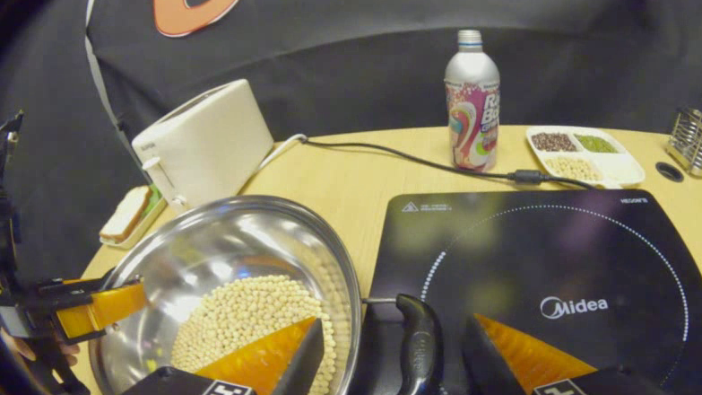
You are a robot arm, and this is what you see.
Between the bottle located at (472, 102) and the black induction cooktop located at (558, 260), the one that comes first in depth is the black induction cooktop.
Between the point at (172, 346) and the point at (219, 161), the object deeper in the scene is the point at (219, 161).
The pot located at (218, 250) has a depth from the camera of 26.9cm.
